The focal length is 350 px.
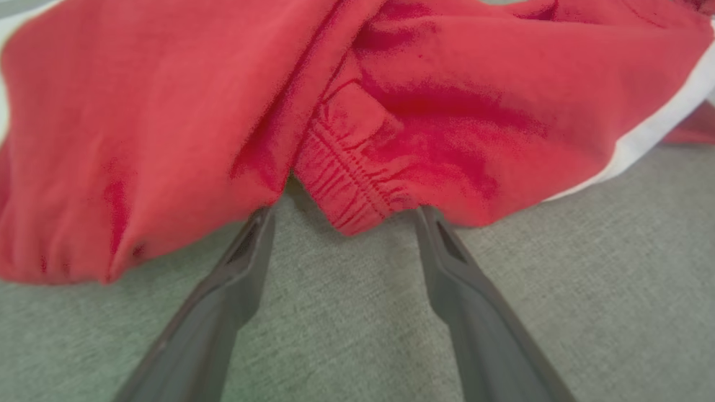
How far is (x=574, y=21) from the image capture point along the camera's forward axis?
179mm

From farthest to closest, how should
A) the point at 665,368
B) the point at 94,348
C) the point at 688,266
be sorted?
the point at 688,266 → the point at 665,368 → the point at 94,348

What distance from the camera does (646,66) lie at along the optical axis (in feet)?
0.435

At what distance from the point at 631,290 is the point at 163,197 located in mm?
163

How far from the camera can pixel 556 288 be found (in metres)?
0.127

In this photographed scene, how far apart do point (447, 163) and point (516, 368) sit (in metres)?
0.083

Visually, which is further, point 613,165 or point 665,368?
point 613,165

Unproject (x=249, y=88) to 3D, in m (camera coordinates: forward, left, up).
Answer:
(0.094, 0.029, 0.031)

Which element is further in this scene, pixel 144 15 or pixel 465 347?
pixel 144 15

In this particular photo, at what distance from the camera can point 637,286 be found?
132 mm

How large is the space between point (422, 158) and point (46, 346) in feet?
0.435

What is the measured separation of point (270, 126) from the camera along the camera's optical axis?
0.106m

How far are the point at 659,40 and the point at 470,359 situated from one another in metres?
0.151

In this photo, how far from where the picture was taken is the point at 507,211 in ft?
0.448

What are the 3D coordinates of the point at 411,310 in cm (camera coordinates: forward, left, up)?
(11.5, -1.8, -3.6)

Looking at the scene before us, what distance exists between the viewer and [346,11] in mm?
111

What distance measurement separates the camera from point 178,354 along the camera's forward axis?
61mm

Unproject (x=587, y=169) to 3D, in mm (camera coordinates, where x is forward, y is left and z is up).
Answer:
(138, -90, 12)

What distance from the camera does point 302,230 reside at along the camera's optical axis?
124 mm

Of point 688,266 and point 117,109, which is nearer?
point 117,109

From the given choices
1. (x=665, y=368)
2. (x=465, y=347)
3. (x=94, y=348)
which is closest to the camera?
(x=465, y=347)

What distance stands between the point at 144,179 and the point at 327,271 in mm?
62

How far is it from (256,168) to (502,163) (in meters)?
0.090
